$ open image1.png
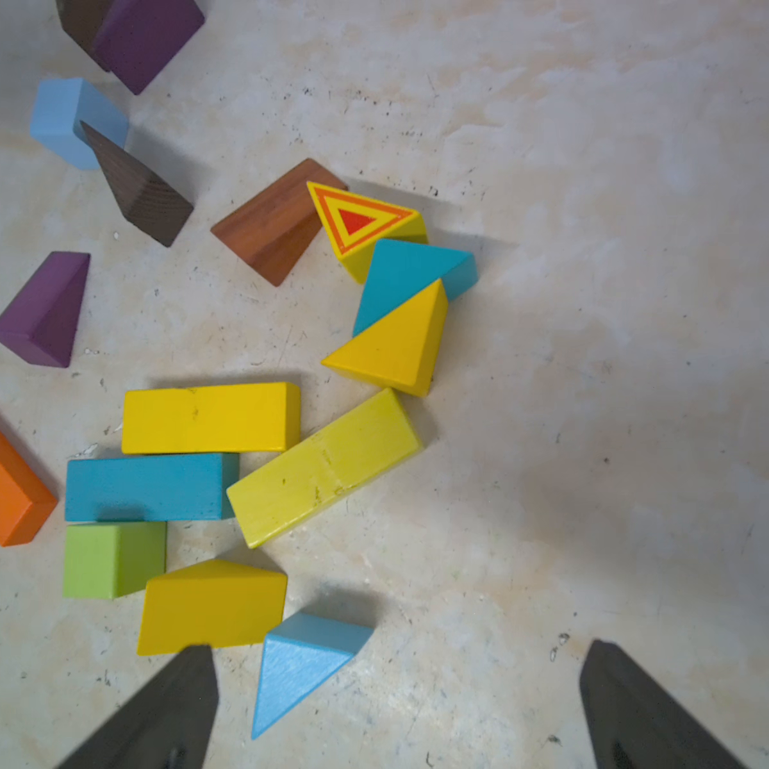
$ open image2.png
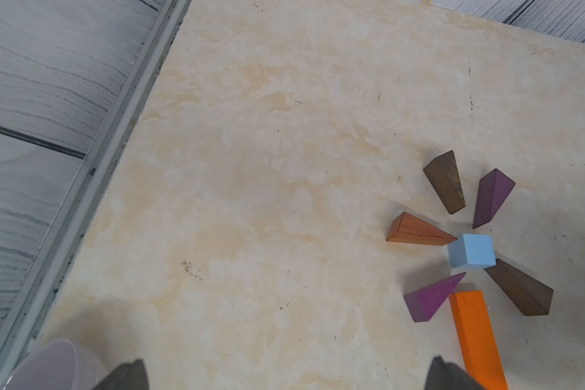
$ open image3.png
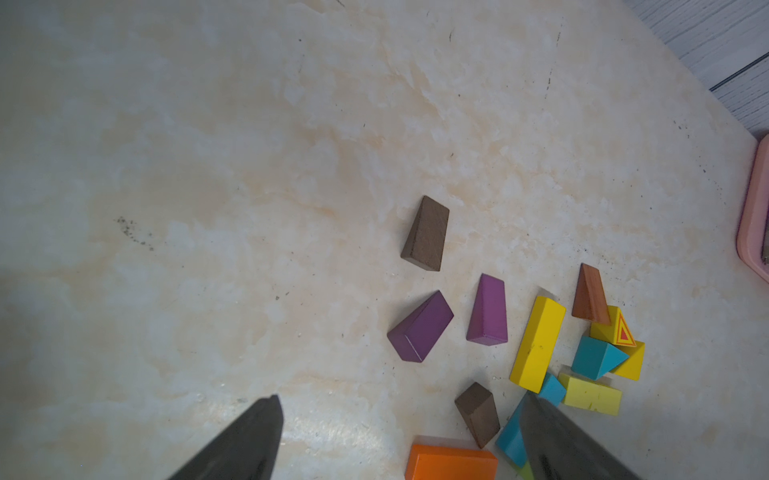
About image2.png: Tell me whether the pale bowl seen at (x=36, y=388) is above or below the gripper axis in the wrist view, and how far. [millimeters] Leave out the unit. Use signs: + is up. -163
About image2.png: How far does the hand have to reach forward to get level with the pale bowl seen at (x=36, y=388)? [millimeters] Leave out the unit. 102
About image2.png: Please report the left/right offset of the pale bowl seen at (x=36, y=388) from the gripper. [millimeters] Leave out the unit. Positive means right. -201
